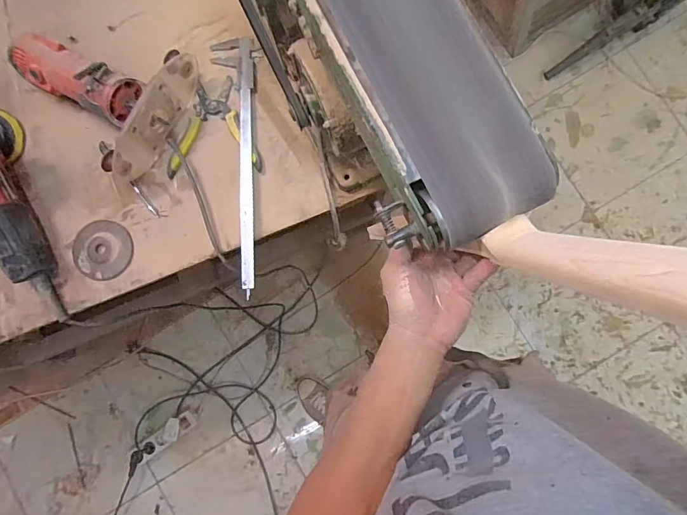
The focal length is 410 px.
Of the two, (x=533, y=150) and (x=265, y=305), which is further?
(x=265, y=305)

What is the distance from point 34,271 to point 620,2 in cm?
170.2

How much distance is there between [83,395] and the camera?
130.5 cm

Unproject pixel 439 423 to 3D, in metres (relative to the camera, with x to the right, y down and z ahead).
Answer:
(0.086, 0.150, 0.369)

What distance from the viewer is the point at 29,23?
2.107ft

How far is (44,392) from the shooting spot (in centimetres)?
128.5

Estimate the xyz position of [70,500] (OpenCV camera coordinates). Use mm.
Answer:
(-837, 747, 1263)

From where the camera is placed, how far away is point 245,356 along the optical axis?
4.213 feet

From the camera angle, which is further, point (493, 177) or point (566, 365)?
point (566, 365)

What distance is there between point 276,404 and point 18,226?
35.62 inches

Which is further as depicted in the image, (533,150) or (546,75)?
(546,75)

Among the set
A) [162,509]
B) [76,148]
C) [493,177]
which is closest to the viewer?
[493,177]

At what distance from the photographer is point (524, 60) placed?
1.362m

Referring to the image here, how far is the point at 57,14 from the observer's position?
0.641 metres

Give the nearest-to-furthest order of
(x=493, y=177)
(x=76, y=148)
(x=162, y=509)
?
(x=493, y=177), (x=76, y=148), (x=162, y=509)

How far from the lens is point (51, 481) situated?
1252 millimetres

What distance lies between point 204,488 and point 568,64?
5.708 ft

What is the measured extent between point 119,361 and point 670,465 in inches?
53.43

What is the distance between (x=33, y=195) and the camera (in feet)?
2.042

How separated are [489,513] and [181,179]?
1.853 ft

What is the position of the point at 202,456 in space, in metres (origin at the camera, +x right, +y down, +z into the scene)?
(-0.424, 0.600, 1.237)

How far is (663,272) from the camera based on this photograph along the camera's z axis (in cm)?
19.4

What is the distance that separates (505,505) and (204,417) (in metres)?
1.173
